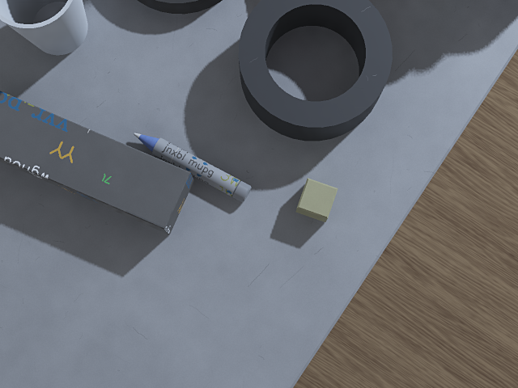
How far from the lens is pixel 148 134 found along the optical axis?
712mm

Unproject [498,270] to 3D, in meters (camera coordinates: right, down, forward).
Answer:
(0.414, 0.132, 1.550)

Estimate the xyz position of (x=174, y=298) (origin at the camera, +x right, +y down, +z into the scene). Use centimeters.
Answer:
(-6.5, 8.1, 69.2)

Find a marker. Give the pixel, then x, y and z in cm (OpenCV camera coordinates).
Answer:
[197,166], at (-4.8, -2.1, 69.3)

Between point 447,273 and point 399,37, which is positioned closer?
point 399,37

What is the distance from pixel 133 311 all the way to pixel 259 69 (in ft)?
0.687

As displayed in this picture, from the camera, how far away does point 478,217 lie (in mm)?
1564

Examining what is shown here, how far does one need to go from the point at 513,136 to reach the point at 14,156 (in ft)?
3.663

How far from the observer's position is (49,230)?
700mm

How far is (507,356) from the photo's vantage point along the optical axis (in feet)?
5.012

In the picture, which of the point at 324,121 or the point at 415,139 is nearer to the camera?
the point at 324,121

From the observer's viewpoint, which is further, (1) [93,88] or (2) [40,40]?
(1) [93,88]

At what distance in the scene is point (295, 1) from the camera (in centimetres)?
67.8

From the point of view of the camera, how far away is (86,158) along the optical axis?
670 millimetres

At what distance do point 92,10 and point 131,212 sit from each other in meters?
0.180

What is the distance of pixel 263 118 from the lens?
2.293 ft

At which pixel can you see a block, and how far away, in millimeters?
[316,200], 678 millimeters

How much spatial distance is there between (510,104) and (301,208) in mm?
1022

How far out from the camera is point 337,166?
2.320 ft
